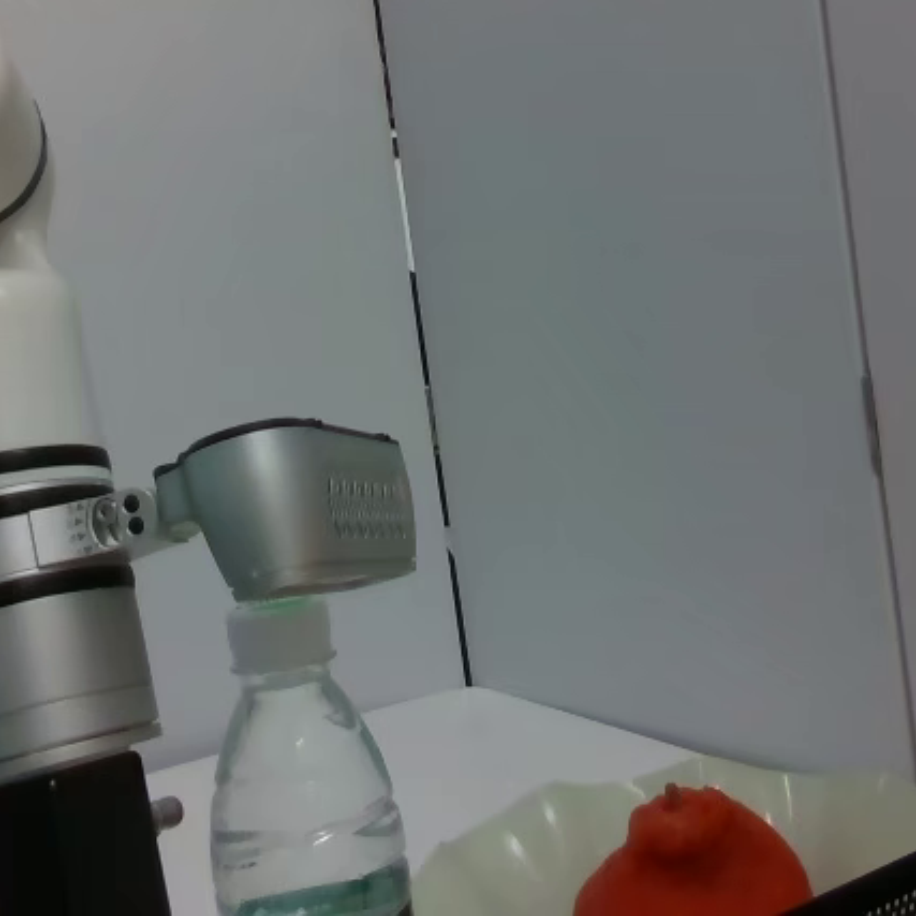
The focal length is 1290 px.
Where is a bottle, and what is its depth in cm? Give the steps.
Position in the image: (307, 831)
Edges: (219, 757), (382, 757)
Size in the image = 382 - 219 = 163 px
Physical size: about 5.1 cm
Depth = focal length * physical size / size in the image = 1290 * 5.1 / 163 = 40.4 cm
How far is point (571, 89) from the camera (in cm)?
78.8
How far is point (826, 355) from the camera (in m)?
0.645
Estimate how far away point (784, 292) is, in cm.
66.4
